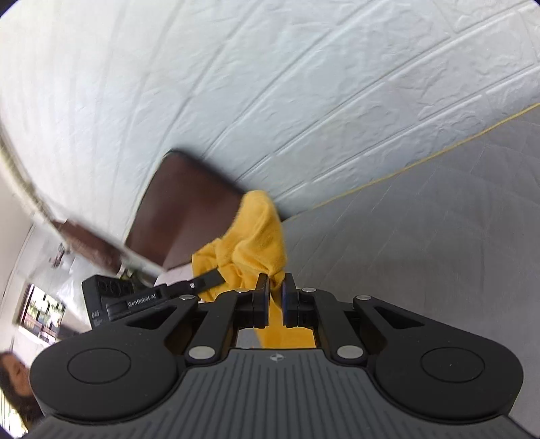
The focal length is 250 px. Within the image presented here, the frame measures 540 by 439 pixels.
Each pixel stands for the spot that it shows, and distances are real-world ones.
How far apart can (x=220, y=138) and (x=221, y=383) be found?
0.34 m

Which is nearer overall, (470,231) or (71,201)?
(470,231)

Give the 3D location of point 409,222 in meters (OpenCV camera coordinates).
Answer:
(0.129, 0.005, 0.213)

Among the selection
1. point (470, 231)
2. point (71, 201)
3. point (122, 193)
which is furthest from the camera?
point (71, 201)

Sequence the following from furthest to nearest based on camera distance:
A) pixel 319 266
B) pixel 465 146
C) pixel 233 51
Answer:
pixel 319 266 > pixel 233 51 > pixel 465 146

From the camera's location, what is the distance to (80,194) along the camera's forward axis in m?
0.62

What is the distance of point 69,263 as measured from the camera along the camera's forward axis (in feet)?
3.87

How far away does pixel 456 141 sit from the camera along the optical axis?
0.22 m

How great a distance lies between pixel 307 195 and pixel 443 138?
0.22m

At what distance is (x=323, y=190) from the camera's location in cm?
37.0

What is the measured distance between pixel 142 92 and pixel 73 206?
704 millimetres

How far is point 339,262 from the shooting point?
0.874 ft

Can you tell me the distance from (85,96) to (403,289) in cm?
52.9

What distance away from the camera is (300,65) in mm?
218

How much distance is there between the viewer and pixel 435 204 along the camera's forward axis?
0.640 ft

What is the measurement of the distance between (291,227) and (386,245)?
0.18 meters

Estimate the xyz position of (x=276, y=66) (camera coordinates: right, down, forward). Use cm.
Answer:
(0.5, -15.3, 22.7)

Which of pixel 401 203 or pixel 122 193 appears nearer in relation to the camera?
pixel 401 203

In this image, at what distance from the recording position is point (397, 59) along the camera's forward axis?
0.588 feet

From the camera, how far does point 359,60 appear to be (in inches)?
7.67

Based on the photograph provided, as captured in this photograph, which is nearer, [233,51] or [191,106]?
[233,51]

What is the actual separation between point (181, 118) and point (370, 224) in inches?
11.15

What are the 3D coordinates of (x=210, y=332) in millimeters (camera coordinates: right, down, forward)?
(-17, 33, 64)
